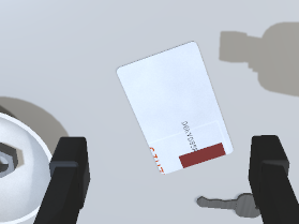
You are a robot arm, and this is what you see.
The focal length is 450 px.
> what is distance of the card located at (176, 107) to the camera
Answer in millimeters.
About 301 mm.
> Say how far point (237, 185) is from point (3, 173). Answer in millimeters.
About 164 mm.
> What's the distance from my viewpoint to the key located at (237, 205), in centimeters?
About 33.3 cm.
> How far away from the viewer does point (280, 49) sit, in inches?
About 11.2 in.
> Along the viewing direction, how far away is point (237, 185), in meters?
About 0.329 m.
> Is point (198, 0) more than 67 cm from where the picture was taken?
No.
